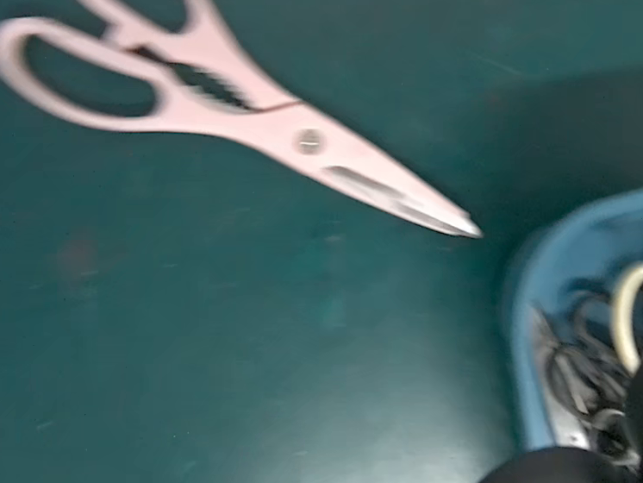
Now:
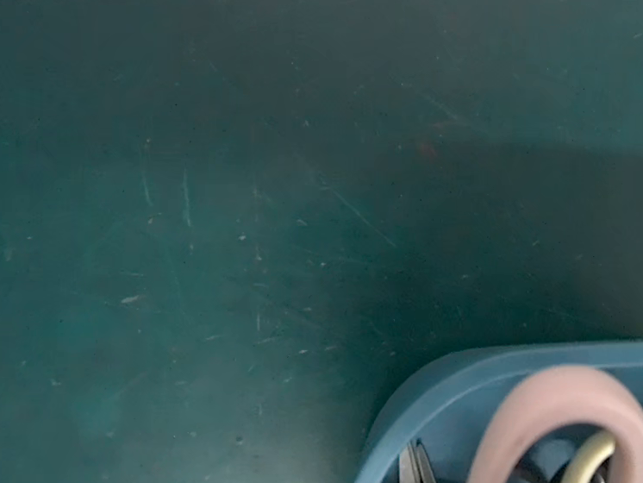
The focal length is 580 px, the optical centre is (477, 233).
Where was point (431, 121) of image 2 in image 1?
[496, 76]
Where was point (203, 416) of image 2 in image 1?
[393, 302]
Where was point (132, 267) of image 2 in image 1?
[330, 217]
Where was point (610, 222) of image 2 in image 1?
[628, 117]
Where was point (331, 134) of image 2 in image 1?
[433, 101]
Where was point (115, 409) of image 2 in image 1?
[340, 309]
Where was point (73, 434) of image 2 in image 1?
[319, 329]
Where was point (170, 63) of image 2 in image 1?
[323, 77]
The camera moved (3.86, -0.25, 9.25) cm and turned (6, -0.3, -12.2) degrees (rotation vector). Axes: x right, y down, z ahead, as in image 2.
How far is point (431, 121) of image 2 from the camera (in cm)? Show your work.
Same point in image 1: (496, 76)
Lens distortion: small, but non-square pixels can throw off triangulation
Estimated depth: about 19.9 cm
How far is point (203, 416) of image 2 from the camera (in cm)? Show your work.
Same point in image 1: (393, 302)
Lens distortion: small, but non-square pixels can throw off triangulation
Estimated depth: about 18.2 cm
